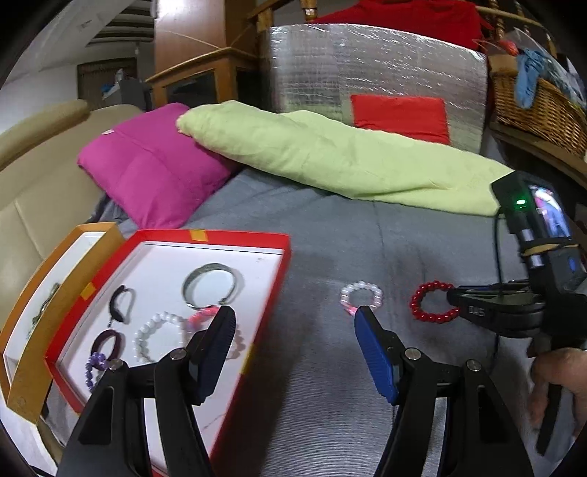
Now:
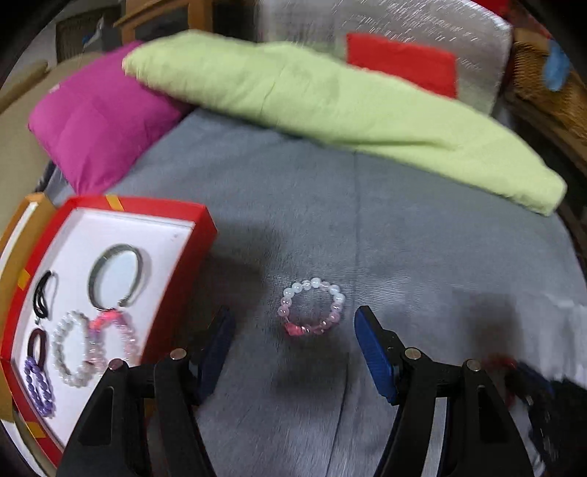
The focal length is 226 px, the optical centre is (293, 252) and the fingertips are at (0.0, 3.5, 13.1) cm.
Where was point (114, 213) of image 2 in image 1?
[191, 245]
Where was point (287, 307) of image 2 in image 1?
[346, 298]
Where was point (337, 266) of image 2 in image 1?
[373, 275]
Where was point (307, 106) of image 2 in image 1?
[336, 169]
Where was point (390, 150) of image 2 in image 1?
[400, 196]
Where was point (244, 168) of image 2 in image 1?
[296, 217]
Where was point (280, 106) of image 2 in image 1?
[315, 170]
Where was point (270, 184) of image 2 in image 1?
[318, 227]
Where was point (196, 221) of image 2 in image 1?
[282, 247]
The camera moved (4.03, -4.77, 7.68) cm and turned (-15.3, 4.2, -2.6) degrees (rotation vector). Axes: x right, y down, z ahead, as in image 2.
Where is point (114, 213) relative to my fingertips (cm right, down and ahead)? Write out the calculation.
In image 1: (191, 245)
Lens distortion: too large to triangulate
Depth by eye ≈ 18.4 cm
Right of the camera ≈ -19.2 cm
Down from the camera ≈ -4.1 cm
From the fingertips = (right, down, depth) - fingertips = (-19.2, -4.1, 18.4) - (0.0, 3.5, 13.1) = (-19.2, -7.6, 5.3) cm
Between the fingers? no
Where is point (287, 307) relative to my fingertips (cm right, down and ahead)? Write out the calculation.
In image 1: (346, 298)
Lens distortion: small
With the camera's turn undone = (346, 298) rotated by (15.3, -4.2, 2.6) degrees = (327, 239)
Disparity in y = 239 - 307 = -68 px
Pixels from centre = 239 - 252 = -13 px
Depth = (focal length × move down - pixels from centre × move ahead) / disparity = (226 × (-4.77) - (-13) × 7.68) / (-68) = (-1078.02 - (-99.84)) / (-68) = -978.18 / (-68) = 14.4 cm
Right of the camera = (x - centre x) × depth / focal length = (287 - 293) × 14.4 / 226 = -0.4 cm
Down from the camera = (y - centre y) × depth / focal length = (307 - 252) × 14.4 / 226 = 3.5 cm
From the fingertips = (right, down, depth) - fingertips = (-0.4, 3.5, 14.4) - (0.0, 3.5, 13.1) = (-0.4, 0.0, 1.3) cm
Between the fingers? maybe
